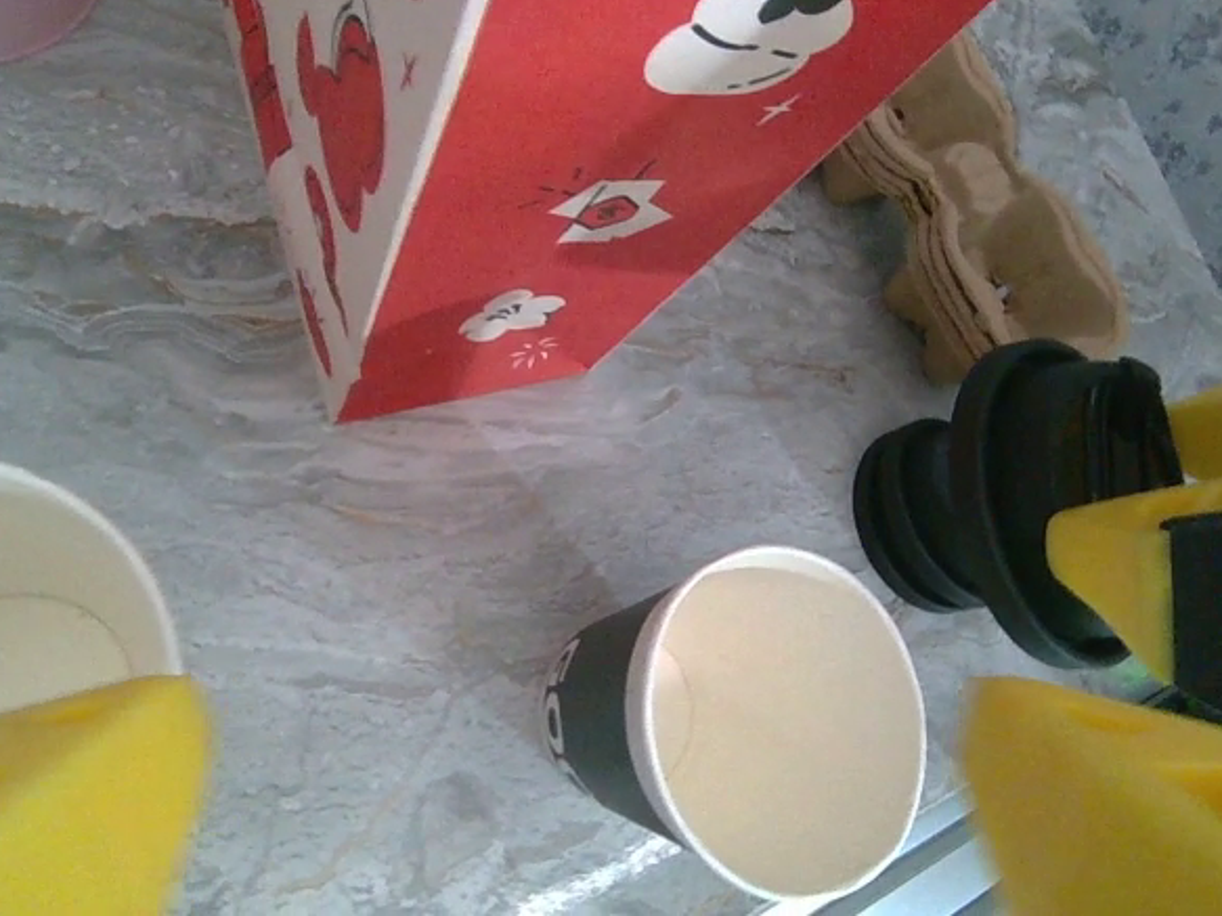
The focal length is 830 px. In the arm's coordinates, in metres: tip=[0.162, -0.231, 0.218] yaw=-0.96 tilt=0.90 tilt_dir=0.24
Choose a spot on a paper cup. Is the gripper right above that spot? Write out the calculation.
Paper cup: at (738, 711)
Where the gripper would land: (325, 729)
Offset right in the picture ≈ 0.136 m
Offset up in the picture ≈ 0.006 m
Picture right, in the arm's axes = (cos(yaw), sin(yaw)) = (cos(-0.96), sin(-0.96)) = (0.574, -0.819)
Picture up, in the arm's axes = (-sin(yaw), cos(yaw)) = (0.819, 0.574)
Move = offset right · picture right + offset up · picture up = 0.136 · (0.574, -0.819) + 0.006 · (0.819, 0.574) = (0.083, -0.108) m
New position = tip + move = (0.162, -0.231) + (0.083, -0.108) = (0.245, -0.339) m
Distance to move = √(0.083² + (-0.108)²) = 0.136 m
Lined up (within 0.02 m)? 0.136 ≥ 0.02, so no
